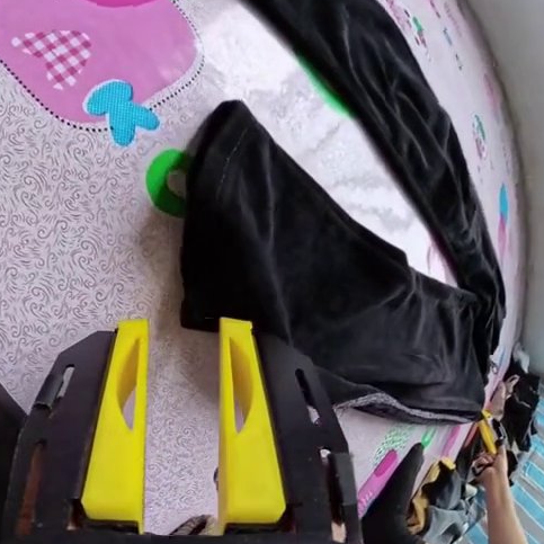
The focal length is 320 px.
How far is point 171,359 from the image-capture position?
0.610 feet

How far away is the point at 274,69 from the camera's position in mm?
225

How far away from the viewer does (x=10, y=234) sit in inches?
4.78

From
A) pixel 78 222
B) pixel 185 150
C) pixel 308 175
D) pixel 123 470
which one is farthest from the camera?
pixel 308 175

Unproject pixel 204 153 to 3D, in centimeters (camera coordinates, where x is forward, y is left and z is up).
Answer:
(18.3, 3.7, 7.2)

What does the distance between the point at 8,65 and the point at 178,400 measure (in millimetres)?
231

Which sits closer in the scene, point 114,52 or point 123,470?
point 123,470

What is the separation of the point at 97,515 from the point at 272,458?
4.4cm

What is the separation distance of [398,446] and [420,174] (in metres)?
0.41

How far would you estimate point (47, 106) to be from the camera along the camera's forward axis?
128mm

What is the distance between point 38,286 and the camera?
13.3cm

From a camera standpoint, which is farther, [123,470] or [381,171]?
[381,171]

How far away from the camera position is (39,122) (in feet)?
0.41

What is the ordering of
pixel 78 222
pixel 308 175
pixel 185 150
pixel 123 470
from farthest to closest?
pixel 308 175 → pixel 185 150 → pixel 78 222 → pixel 123 470

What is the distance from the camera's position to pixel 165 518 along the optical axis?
19.0cm

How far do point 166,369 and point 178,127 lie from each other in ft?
0.50

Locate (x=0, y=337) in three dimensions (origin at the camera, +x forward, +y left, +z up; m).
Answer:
(0.118, 0.138, -0.030)

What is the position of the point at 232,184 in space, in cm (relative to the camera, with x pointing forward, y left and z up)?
(18.9, 2.2, 5.3)

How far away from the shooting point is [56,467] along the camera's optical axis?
50 millimetres

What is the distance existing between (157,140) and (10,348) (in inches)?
5.73

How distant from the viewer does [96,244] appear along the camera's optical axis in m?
0.15

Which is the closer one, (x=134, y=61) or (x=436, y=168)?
(x=134, y=61)

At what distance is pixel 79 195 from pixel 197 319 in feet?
0.33
